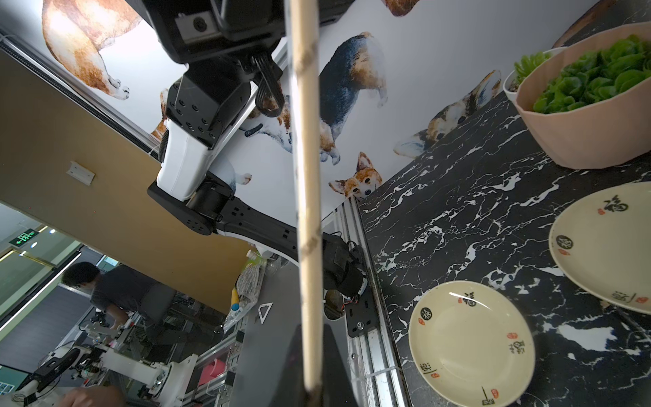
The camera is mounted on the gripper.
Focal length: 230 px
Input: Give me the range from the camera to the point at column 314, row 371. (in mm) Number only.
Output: 62
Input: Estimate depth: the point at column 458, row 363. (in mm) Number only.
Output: 306
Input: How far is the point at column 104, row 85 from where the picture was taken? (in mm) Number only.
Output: 555
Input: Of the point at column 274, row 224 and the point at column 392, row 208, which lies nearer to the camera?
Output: point at column 274, row 224
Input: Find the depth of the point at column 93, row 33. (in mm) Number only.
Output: 500
